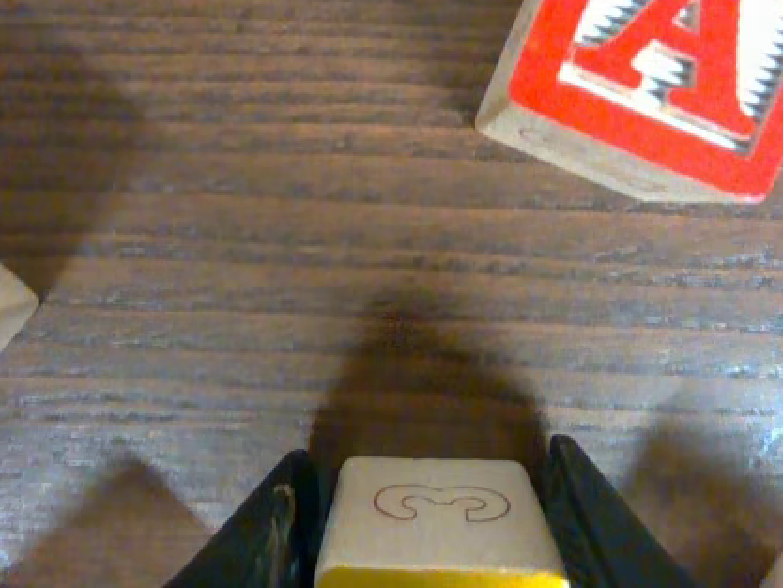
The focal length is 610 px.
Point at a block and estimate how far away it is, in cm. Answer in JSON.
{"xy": [436, 526], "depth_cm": 7.7}
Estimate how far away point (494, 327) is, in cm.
9.6
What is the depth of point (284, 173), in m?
0.094
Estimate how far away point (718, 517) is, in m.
0.099
